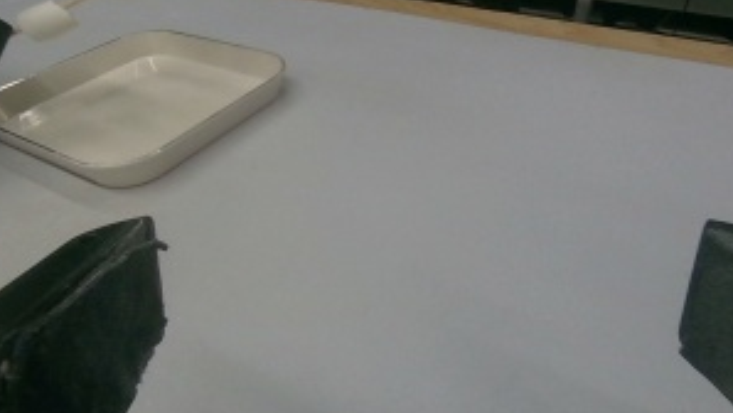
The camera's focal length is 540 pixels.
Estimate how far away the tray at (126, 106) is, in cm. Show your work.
Real size ≈ 15.7 cm
Opposite edges: (29, 151), (273, 54)
Apparent size = sqrt((273 - 29)^2 + (151 - 54)^2) = 263 px
Distance = focal length * real size / apparent size = 540 * 15.7 / 263 = 32.2 cm
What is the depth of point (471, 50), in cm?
39.5
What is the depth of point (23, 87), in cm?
34.3
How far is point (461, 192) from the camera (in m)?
0.266
